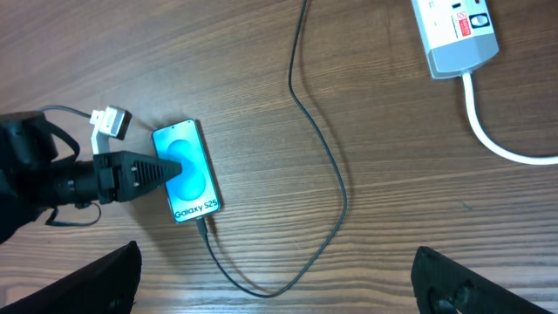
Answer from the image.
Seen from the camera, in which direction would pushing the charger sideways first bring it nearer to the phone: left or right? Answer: left
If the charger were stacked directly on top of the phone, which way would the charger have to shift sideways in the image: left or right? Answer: left
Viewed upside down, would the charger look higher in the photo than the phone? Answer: no
